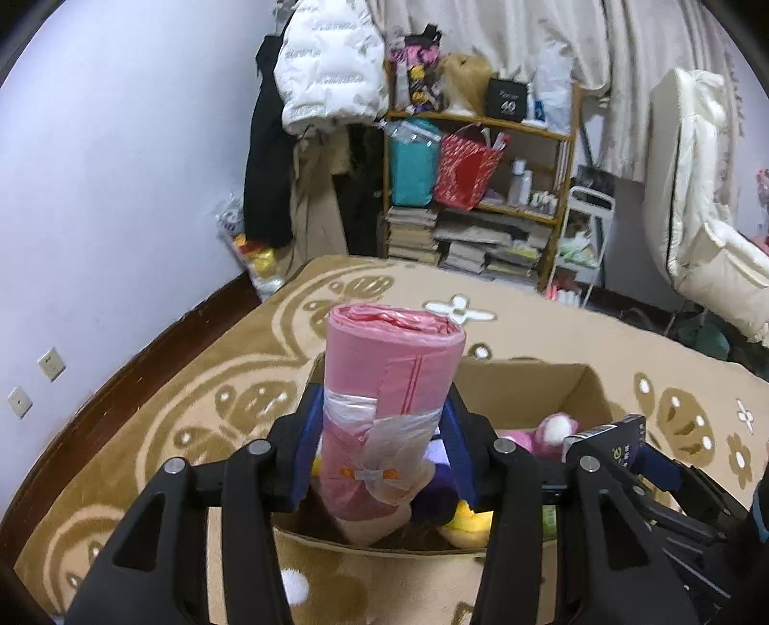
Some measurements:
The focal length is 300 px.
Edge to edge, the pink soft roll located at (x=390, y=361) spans 4.2 cm.
